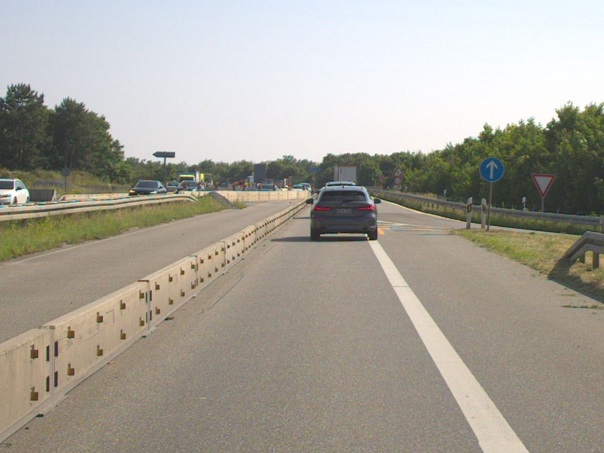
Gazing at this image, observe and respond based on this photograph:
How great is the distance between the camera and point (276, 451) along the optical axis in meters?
9.93

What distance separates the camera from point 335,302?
22.1 meters

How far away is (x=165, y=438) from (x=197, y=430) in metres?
0.39

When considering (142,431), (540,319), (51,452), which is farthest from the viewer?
(540,319)

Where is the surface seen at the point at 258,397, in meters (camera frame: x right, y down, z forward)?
(-0.31, 1.19, 12.38)

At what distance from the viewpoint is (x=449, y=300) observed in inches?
890

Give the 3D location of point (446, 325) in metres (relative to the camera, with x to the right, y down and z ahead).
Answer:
(1.53, 1.04, 18.64)

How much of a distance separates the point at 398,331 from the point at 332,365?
11.0 ft

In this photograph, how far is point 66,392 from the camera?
1182cm

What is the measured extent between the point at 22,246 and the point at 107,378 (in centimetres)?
2269

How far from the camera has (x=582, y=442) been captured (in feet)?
34.1

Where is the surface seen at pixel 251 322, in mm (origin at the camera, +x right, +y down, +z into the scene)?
(-548, 1024, 18983)

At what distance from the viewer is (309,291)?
2436 cm

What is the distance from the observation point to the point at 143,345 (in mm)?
16164

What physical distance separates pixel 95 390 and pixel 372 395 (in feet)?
6.55

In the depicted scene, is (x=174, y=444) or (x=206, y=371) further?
(x=206, y=371)

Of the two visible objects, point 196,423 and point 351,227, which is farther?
point 351,227

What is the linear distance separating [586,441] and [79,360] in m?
3.79

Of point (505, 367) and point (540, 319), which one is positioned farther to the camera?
point (540, 319)

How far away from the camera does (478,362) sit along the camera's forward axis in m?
14.9

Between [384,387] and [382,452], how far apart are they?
3036 millimetres

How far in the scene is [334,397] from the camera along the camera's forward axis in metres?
12.4

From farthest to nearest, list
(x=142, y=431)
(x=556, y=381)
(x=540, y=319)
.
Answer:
(x=540, y=319) → (x=556, y=381) → (x=142, y=431)
